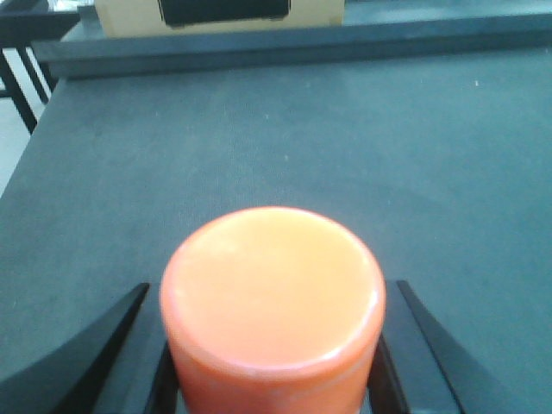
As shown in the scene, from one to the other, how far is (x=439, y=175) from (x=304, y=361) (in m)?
0.616

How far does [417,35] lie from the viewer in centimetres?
83.0

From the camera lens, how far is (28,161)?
0.700m

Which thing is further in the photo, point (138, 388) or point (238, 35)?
point (238, 35)

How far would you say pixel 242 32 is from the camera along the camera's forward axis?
81.7cm

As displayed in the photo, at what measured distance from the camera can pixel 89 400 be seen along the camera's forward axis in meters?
0.077

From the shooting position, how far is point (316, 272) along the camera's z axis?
0.310 feet

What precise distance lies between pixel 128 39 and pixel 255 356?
82.8 cm

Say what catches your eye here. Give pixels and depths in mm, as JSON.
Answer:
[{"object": "orange cylinder", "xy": [273, 285], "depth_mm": 91}]

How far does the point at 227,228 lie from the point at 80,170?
636 millimetres

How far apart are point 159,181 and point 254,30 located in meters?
0.375

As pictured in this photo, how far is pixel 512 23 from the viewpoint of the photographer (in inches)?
32.83

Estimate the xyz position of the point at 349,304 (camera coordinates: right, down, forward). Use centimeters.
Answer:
(1.6, 2.3, 8.7)

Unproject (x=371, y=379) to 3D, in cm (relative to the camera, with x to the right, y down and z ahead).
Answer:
(2.2, 4.2, 9.5)

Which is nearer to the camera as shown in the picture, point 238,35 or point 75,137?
point 75,137

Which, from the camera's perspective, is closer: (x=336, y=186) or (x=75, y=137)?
(x=336, y=186)

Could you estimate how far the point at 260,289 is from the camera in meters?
0.090

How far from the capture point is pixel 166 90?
0.837 m
